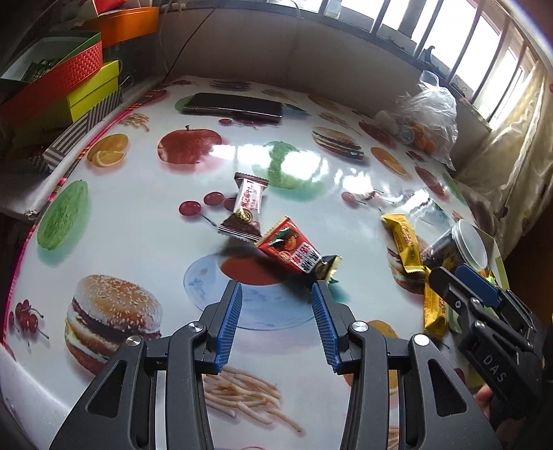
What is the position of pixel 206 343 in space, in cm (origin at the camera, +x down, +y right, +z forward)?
(4.3, -2.7, 7.2)

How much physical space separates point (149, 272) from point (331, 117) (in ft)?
1.334

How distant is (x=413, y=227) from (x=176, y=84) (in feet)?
1.704

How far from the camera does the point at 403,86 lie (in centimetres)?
39.9

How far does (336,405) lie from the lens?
0.117 meters

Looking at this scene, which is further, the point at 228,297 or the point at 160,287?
the point at 160,287

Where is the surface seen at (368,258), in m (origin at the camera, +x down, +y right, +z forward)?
(0.025, 0.093, 0.197)

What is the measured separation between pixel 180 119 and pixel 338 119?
29.8 centimetres

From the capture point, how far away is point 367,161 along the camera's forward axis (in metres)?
0.303

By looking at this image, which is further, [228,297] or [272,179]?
[272,179]

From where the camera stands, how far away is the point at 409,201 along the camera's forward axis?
10.80 inches

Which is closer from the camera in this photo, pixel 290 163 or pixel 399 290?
pixel 399 290

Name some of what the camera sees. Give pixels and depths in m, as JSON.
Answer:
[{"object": "red snack pack", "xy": [292, 250], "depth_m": 0.167}, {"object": "counter", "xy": [145, 214], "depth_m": 0.169}]

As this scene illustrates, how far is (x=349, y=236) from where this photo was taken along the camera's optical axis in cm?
20.8

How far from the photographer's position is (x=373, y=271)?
0.190 metres

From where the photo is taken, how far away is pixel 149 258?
14.9 centimetres

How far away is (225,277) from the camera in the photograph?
15.7 centimetres

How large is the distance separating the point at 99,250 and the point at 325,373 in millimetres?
211
